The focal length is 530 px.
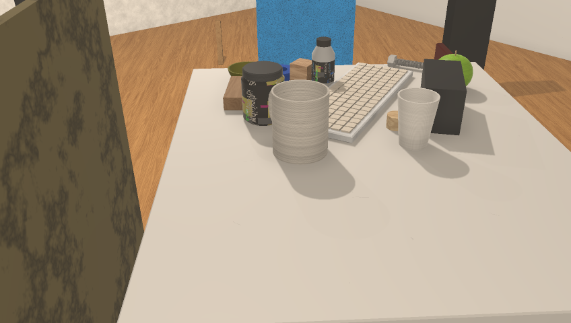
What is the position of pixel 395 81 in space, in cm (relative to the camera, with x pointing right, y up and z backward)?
(23.0, 16.6, -111.4)

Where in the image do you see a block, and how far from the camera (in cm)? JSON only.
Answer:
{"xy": [233, 95], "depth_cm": 103.3}

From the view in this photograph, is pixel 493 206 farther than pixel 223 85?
No

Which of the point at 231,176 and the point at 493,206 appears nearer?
the point at 493,206

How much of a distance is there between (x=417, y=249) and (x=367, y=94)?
46.0 centimetres

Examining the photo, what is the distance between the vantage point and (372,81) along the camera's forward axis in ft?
3.659

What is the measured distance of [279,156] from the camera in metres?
0.862

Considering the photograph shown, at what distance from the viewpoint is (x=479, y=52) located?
2732 millimetres

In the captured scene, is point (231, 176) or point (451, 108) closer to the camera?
point (231, 176)

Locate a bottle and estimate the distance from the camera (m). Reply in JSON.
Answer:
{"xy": [323, 62], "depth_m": 1.092}

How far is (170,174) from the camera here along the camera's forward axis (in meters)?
0.830

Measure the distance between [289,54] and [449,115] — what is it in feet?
4.363

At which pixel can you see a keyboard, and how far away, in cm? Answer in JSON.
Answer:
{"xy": [361, 98], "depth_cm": 103.9}

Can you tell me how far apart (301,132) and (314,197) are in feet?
0.366

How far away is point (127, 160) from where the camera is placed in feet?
4.362

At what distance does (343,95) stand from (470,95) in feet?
0.873

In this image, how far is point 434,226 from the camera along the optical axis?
708 mm

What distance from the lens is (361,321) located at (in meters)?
0.567

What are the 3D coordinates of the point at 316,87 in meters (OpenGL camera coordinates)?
(0.051, 0.120, -0.872)

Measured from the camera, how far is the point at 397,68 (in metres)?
1.233
